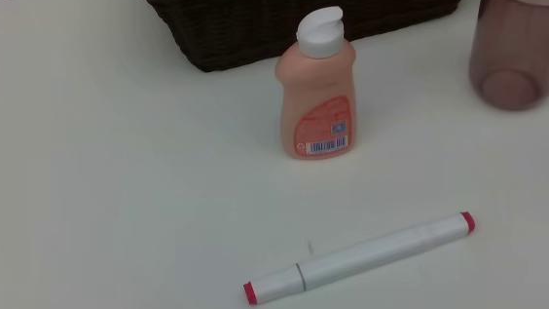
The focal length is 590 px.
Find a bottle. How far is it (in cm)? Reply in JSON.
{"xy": [318, 104], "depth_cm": 40.1}
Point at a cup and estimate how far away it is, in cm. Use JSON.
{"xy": [510, 46], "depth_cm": 40.4}
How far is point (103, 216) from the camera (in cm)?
43.5
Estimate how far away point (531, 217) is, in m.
0.399
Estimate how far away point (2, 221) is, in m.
0.441
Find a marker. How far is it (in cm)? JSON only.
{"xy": [360, 256], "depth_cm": 38.3}
